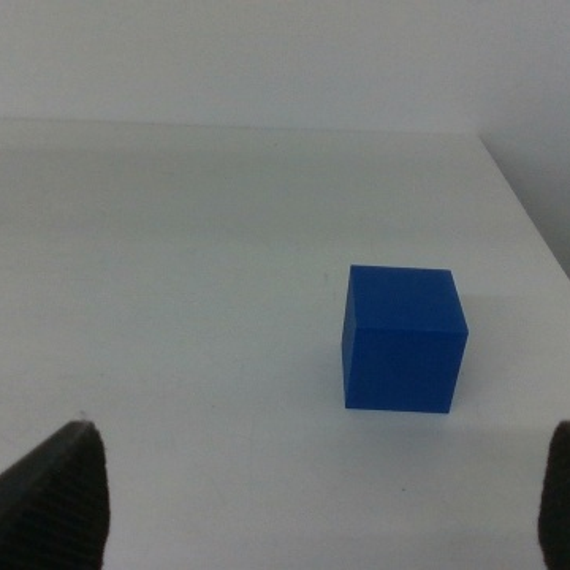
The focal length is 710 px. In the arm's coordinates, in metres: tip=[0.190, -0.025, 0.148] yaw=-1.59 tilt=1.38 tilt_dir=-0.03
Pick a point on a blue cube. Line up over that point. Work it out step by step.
Blue cube: pixel (404, 336)
Going straight down, the gripper lands: below the image
Error right in the image: about 0.048 m
Error up in the image: about 0.167 m
Image right, in the arm's axes = (cos(yaw), sin(yaw)) = (cos(-1.59), sin(-1.59)) = (-0.019, -1.000)
Image up, in the arm's axes = (-sin(yaw), cos(yaw)) = (1.000, -0.019)
Move = error right * image right + error up * image up = 0.048 * (-0.019, -1.000) + 0.167 * (1.000, -0.019) = (0.166, -0.051) m
New position = tip + move = (0.190, -0.025) + (0.166, -0.051) = (0.356, -0.076) m
Length of the move = sqrt(0.166^2 + (-0.051)^2) = 0.174 m
Lined up to begin with (within 0.02 m)? 0.174 >= 0.02, so no
